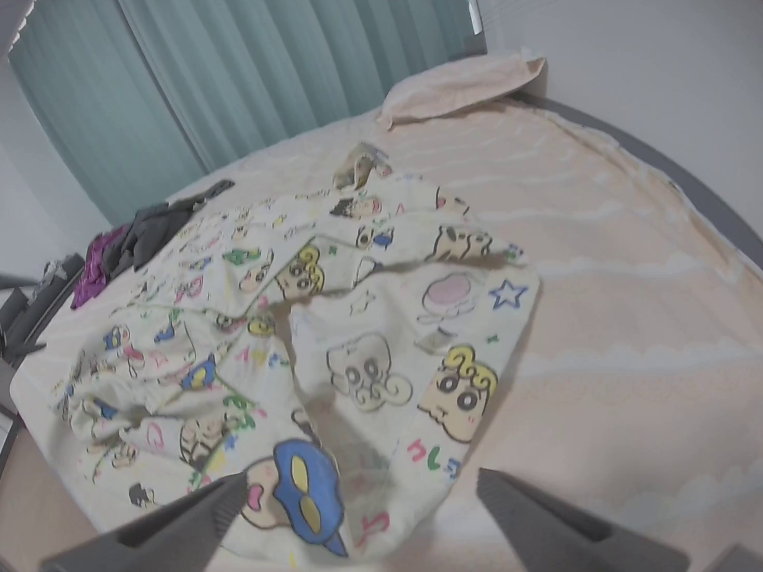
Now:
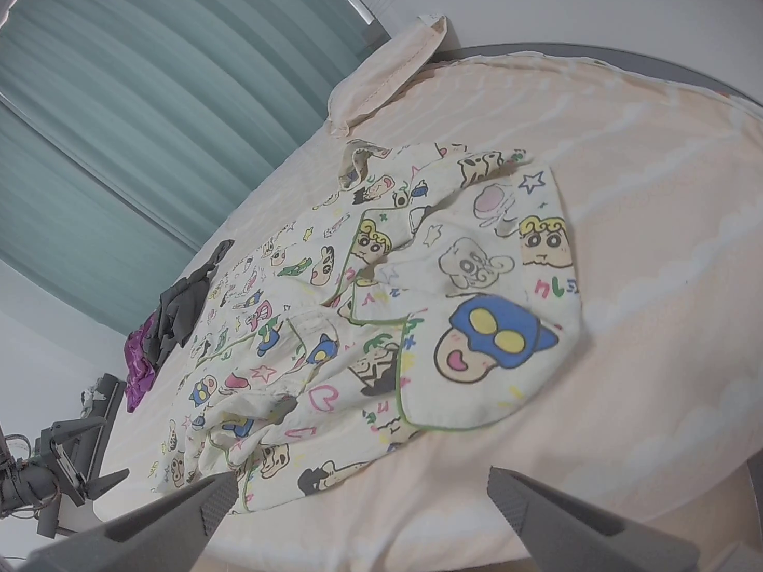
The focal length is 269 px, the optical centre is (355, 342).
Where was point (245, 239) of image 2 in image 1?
[241, 189]
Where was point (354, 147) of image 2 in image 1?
[362, 150]
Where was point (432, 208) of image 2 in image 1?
[383, 268]
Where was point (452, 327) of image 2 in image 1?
[272, 457]
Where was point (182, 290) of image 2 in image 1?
[159, 214]
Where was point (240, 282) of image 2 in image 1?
[205, 236]
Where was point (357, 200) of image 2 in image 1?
[336, 210]
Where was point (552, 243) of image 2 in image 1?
[463, 403]
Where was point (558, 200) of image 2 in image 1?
[517, 339]
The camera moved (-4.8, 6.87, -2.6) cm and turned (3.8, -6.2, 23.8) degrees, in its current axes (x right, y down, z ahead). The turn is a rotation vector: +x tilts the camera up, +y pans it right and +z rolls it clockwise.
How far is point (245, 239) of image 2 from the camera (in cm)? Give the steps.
Match in image 1: (241, 189)
Lens distortion: too large to triangulate
Depth by eye ≈ 65.8 cm
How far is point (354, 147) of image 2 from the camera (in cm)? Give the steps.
Match in image 1: (362, 150)
Lens distortion: too large to triangulate
Depth by eye ≈ 31.6 cm
